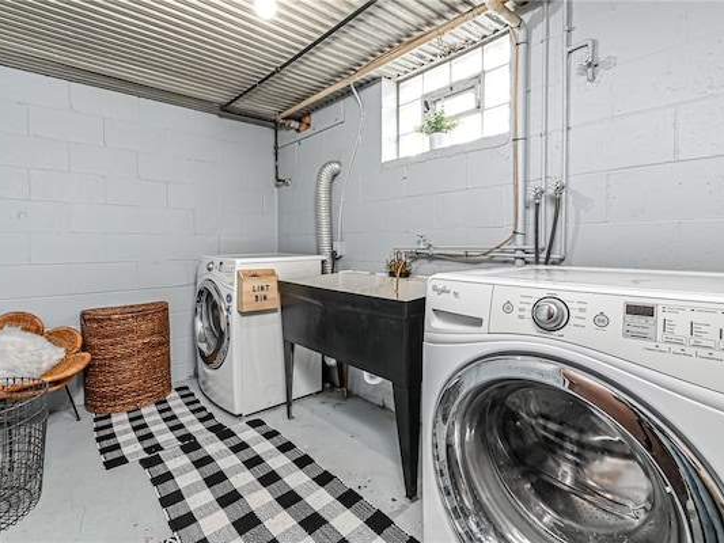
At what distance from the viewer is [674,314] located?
2.70 feet

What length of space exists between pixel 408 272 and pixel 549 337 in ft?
4.70

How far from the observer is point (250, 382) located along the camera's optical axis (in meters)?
2.40

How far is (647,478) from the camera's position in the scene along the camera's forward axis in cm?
105

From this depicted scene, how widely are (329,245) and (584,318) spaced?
82.0 inches

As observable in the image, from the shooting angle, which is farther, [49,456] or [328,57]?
[328,57]

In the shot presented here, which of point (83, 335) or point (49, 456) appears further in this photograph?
point (83, 335)

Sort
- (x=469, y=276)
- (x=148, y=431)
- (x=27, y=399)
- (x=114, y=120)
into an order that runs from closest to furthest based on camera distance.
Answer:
(x=469, y=276)
(x=27, y=399)
(x=148, y=431)
(x=114, y=120)

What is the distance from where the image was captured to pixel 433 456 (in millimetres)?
1232

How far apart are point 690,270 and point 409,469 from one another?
1.29 m

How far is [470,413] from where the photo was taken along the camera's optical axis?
119 centimetres

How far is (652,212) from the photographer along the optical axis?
1.58 m

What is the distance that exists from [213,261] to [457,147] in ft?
5.50

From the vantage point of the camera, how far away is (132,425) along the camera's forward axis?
224 cm

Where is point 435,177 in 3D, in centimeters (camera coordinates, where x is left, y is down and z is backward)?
(-42, -55, -228)

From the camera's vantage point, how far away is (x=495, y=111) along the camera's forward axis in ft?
7.06

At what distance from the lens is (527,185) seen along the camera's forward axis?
191cm

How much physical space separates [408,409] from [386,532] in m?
0.46

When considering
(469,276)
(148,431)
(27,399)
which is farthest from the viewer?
(148,431)

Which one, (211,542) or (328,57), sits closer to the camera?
(211,542)

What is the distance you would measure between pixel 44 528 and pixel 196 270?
1.89 meters

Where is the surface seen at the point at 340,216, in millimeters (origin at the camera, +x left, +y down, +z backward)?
(172, -411, -2899)

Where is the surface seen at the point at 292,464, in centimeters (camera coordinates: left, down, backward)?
(35, 95, -190)
